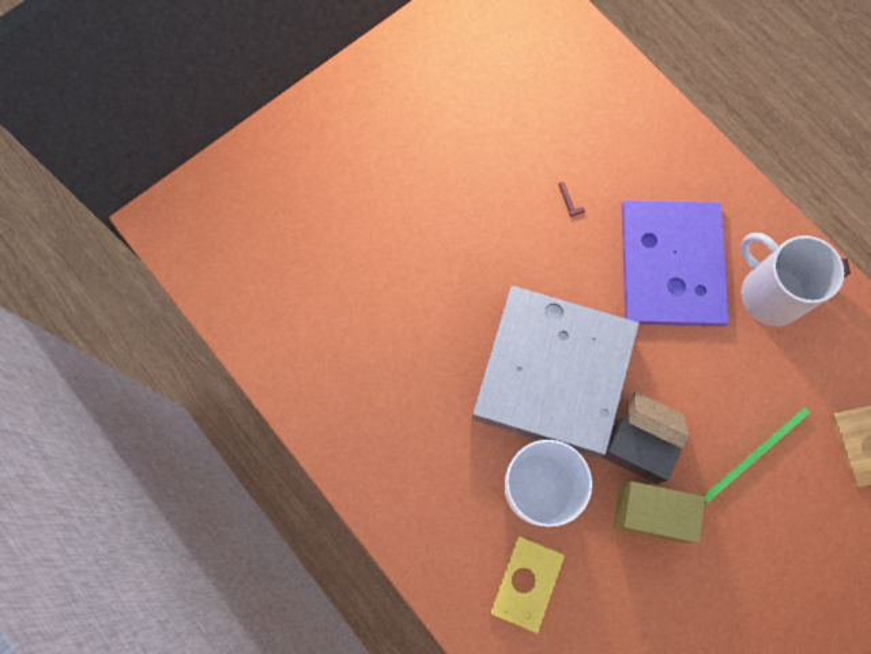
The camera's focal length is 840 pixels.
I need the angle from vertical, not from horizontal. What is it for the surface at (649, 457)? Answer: 90 deg.
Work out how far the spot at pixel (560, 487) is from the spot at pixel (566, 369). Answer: 5.7 inches.
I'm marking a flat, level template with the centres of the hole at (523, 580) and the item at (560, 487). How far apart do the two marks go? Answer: 4.4 inches.
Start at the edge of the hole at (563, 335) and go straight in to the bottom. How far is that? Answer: 0.3 inches.
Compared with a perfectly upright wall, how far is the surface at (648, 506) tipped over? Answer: 90 deg.
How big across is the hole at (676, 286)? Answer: 1.0 inches.
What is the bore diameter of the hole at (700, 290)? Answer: 0.6 inches.
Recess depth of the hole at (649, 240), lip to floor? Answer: 0.5 inches.
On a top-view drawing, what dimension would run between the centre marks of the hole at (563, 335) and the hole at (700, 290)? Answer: 7.7 inches.
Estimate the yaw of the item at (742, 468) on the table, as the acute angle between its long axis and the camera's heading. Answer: 52 deg.
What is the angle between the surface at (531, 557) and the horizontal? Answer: 0 deg.
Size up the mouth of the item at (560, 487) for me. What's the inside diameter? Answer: 3.6 inches.
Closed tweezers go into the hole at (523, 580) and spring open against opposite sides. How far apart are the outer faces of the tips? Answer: 1.2 inches.
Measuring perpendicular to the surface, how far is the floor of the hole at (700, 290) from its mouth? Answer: 0.3 inches.
